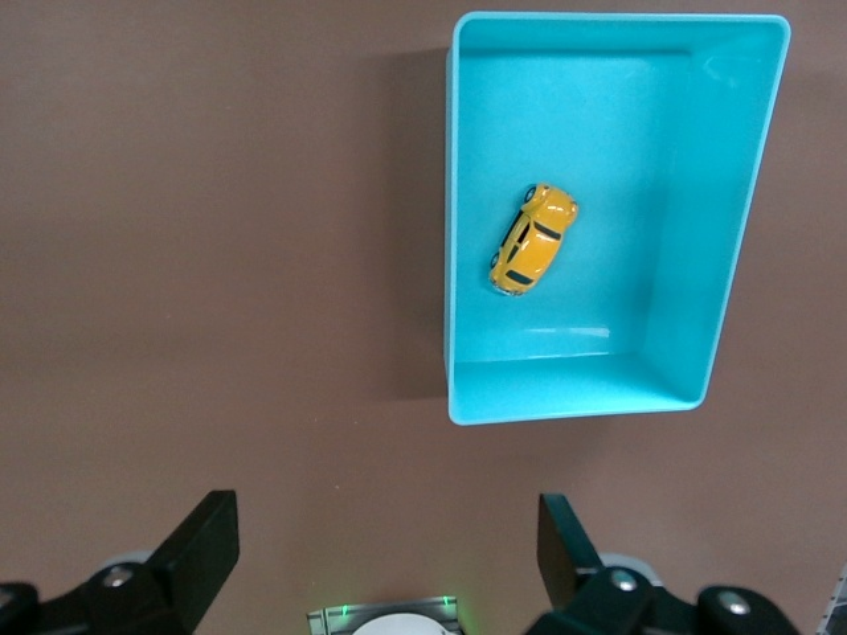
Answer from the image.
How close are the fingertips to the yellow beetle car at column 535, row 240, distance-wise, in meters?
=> Close to 0.346 meters.
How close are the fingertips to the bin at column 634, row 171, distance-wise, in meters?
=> Close to 0.433 meters.
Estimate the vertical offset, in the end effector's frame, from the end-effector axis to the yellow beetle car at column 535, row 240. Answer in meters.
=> Move the gripper 0.096 meters up.
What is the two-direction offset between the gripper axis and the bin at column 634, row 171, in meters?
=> It's 0.212 meters right and 0.163 meters up.
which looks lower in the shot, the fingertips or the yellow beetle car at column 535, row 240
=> The fingertips are lower in the shot.
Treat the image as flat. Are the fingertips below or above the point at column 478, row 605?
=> The fingertips appear above the point at column 478, row 605 in the image.
